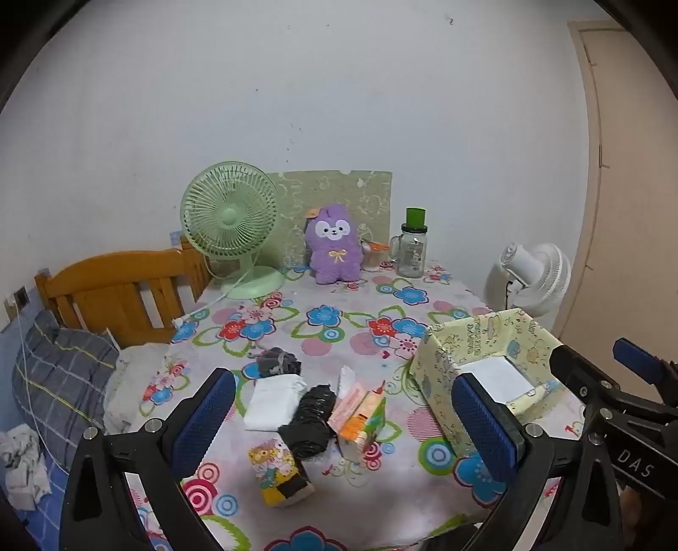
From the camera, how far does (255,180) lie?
469mm

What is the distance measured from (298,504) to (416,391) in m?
0.23

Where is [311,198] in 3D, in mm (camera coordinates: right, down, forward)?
(-87, -276, 700)

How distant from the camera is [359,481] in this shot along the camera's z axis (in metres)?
0.23

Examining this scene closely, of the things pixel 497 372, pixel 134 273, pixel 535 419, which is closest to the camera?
pixel 535 419

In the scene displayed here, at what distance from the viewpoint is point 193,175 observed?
596 millimetres

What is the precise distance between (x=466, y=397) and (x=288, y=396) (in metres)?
0.27

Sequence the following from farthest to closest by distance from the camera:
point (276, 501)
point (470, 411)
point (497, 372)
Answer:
point (497, 372) > point (276, 501) > point (470, 411)

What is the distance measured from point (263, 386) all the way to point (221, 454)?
115mm

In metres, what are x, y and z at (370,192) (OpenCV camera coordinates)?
(0.085, -0.303, 0.719)

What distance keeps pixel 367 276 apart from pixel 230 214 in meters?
0.39

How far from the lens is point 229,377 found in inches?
4.04

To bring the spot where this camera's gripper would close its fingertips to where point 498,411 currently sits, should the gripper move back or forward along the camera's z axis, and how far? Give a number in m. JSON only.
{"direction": "back", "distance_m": 0.057}

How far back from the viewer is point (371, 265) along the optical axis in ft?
2.42

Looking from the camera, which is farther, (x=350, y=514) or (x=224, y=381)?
(x=350, y=514)

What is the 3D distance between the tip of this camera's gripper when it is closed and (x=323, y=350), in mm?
316

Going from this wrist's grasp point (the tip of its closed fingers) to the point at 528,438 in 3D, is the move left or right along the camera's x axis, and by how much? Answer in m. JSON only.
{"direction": "right", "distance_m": 0.059}

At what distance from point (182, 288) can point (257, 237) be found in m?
0.41

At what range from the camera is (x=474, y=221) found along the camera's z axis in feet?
2.63

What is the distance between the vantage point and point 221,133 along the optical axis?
0.56 meters

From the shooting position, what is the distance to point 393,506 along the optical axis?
0.20m

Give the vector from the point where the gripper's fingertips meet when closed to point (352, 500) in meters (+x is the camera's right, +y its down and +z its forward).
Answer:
(0.012, 0.179, 0.081)

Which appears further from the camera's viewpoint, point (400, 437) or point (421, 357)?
point (421, 357)

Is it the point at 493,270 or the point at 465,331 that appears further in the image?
the point at 493,270

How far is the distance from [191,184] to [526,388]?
0.71 m

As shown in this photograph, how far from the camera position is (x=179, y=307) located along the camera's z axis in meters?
0.74

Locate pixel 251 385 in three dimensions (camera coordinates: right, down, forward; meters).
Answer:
(-0.137, 0.135, 0.360)
